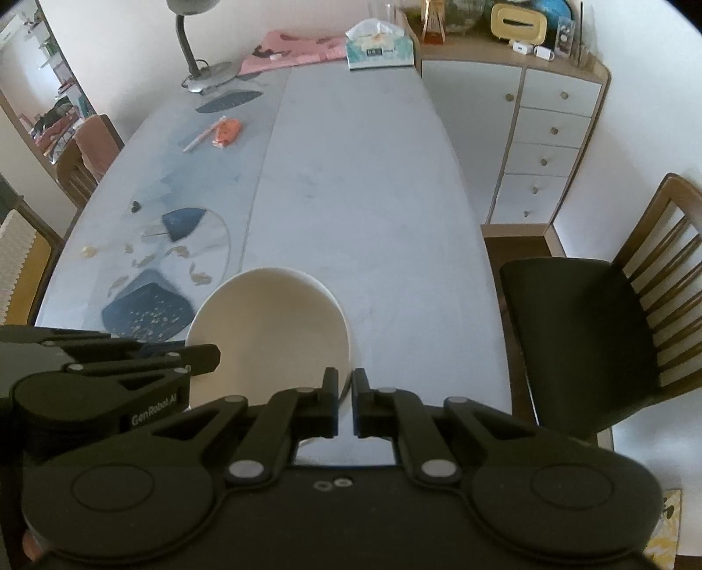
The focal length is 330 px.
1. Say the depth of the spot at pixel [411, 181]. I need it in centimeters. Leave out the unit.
43.6
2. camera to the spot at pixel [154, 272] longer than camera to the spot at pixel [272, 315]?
Yes.
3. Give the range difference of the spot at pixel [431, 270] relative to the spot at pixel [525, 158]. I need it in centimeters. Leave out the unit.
-51.9
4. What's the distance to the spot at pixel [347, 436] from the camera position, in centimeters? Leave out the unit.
29.0
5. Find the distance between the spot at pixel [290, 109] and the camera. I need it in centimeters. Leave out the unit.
59.0
